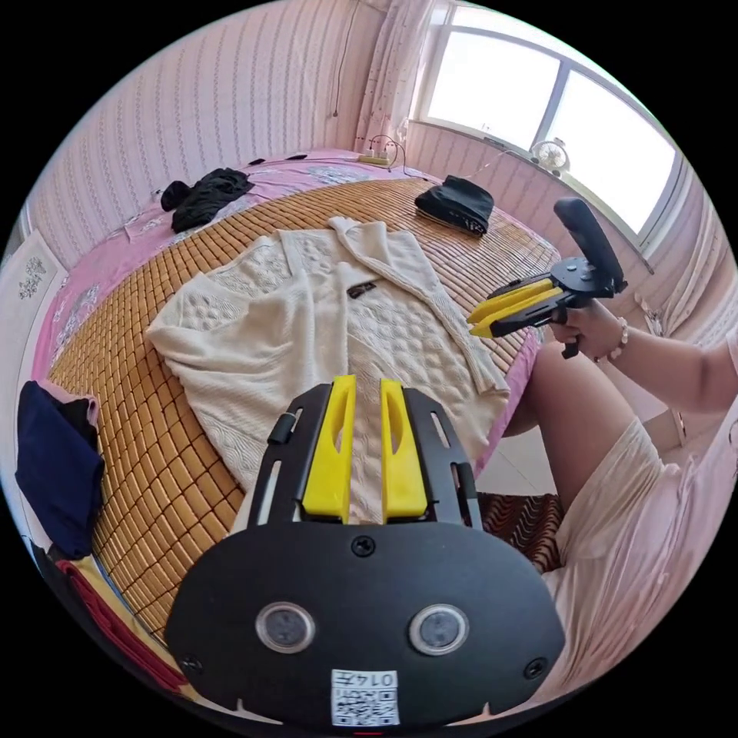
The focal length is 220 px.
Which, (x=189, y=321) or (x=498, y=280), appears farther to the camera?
(x=498, y=280)

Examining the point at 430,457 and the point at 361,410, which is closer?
the point at 430,457

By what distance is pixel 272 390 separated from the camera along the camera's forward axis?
0.762 feet

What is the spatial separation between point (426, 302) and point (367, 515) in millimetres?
305

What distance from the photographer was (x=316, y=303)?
0.303 meters

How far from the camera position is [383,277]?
346 millimetres

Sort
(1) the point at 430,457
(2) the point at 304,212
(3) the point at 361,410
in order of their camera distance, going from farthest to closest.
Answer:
(2) the point at 304,212, (3) the point at 361,410, (1) the point at 430,457

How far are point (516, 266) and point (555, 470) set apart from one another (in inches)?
20.74

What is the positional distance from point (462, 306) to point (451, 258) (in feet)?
0.534

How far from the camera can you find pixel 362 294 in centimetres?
32.0

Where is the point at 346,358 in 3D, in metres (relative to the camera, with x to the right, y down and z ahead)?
(-0.032, -0.023, 0.263)

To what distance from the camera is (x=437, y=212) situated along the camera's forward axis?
19.46 inches

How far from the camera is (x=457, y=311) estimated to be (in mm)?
326

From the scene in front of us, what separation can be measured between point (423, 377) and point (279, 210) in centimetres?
58.7

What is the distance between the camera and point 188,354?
0.737ft

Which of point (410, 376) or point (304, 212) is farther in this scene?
point (304, 212)

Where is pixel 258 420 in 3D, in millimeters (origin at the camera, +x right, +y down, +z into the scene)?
(-124, 47, 214)

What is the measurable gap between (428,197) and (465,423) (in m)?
0.623

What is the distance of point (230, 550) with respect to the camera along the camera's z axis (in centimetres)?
3.9

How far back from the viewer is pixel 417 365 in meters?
0.266

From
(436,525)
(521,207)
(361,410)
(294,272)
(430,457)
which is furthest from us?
(521,207)

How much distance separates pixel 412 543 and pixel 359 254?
0.417 metres

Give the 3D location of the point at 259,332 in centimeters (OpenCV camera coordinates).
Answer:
(-15.3, -6.1, 26.6)
